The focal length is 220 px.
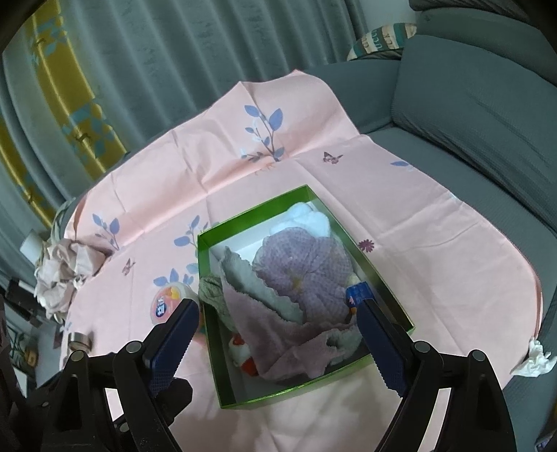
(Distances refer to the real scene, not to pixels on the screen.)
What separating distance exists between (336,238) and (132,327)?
434 millimetres

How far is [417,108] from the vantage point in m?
0.493

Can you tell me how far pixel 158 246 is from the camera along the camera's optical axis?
515 mm

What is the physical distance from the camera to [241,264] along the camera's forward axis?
234 millimetres

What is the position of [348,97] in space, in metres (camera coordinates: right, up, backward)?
(0.219, 0.409, -0.593)

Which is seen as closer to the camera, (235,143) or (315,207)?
(315,207)

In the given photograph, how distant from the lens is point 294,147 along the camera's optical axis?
0.611m

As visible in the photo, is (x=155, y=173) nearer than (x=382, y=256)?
No

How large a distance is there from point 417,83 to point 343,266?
0.631m

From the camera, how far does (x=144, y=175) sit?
0.568 meters

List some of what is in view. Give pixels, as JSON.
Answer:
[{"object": "green box", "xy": [386, 282]}]

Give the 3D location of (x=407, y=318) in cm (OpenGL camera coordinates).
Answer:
(12.2, -8.5, -17.2)

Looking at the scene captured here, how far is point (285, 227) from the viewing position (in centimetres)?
28.0

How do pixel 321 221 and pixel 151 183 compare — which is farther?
pixel 151 183

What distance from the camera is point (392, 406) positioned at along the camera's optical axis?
0.162 metres

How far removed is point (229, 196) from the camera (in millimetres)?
551

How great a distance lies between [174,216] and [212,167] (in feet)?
0.587

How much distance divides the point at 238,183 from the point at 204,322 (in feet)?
1.364
